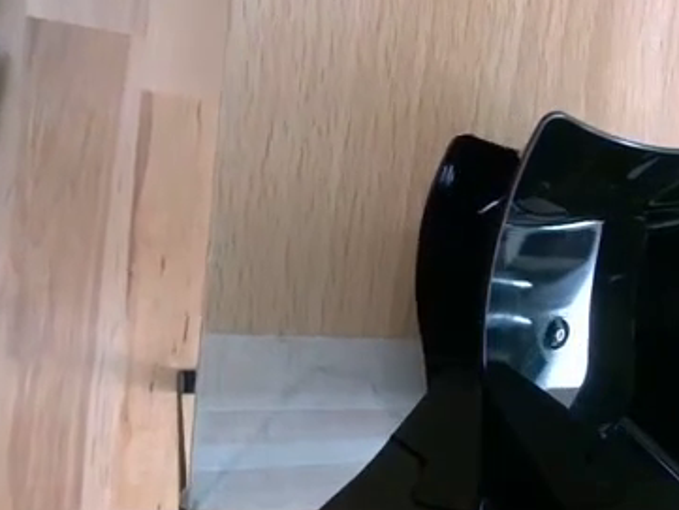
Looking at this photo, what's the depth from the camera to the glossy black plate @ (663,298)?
5.9 inches
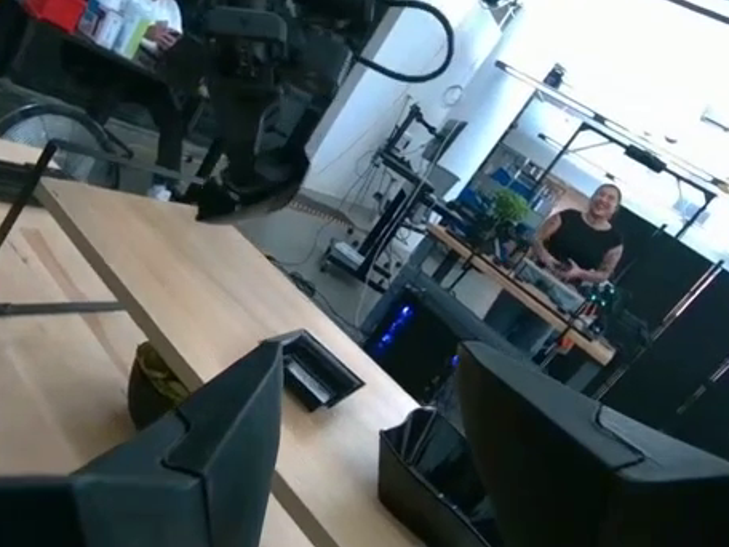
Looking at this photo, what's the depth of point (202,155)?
149.0 inches
